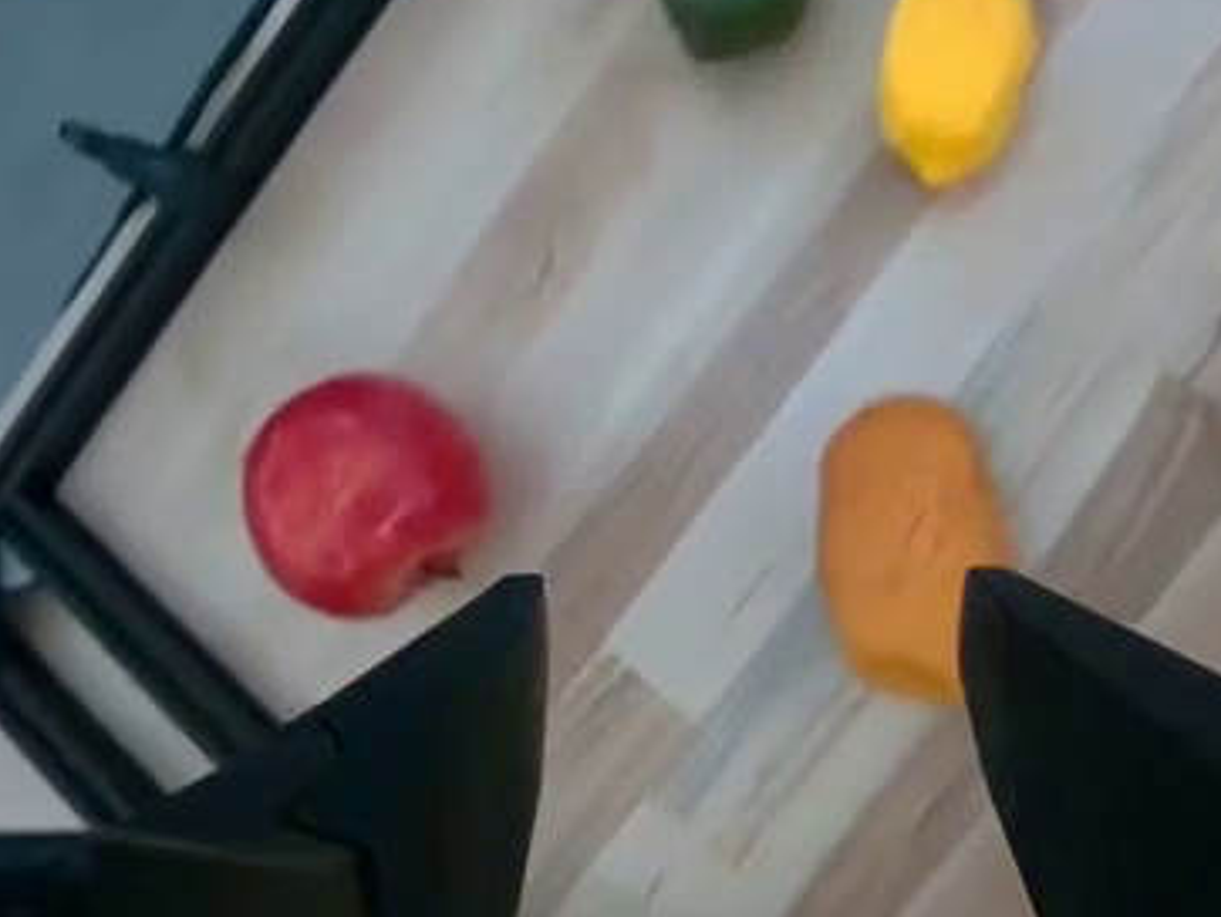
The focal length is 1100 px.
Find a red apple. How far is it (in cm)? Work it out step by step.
Position in the image: (365, 493)
Opposite edges: (256, 554), (468, 428)
Size in the image = sqrt((468 - 256)^2 + (554 - 428)^2) = 247 px
Actual size: about 7.9 cm
Distance from the camera = focal length * actual size / size in the image = 1100 * 7.9 / 247 = 35.2 cm
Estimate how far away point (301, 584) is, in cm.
35.0
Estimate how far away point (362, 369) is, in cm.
42.4
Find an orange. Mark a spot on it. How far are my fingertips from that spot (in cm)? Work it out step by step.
Where the fingertips would meet: at (752, 624), depth: about 11.0 cm
Orange: at (912, 537), depth: about 31.1 cm
Forward = object depth - fingertip depth = 31.1 - 11.0 = 20.1 cm
Right of the fingertips: about 6.4 cm
Down from the fingertips: about 1.1 cm
Total distance = sqrt(forward^2 + right^2 + down^2) = sqrt(20.1^2 + 6.4^2 + 1.1^2) = 21.1 cm
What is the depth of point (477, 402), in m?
0.409
